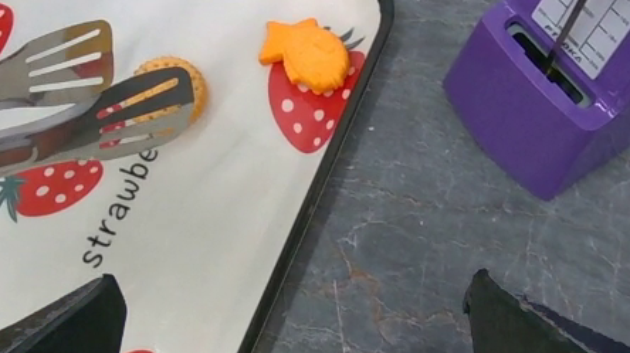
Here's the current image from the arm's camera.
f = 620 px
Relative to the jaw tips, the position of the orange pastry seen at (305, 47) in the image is higher.
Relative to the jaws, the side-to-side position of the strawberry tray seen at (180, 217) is 6.5 centimeters to the left.
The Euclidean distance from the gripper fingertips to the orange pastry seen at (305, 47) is 23.2 centimeters.
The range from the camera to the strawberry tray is 34.0 centimeters.
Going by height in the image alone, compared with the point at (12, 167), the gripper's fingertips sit lower.
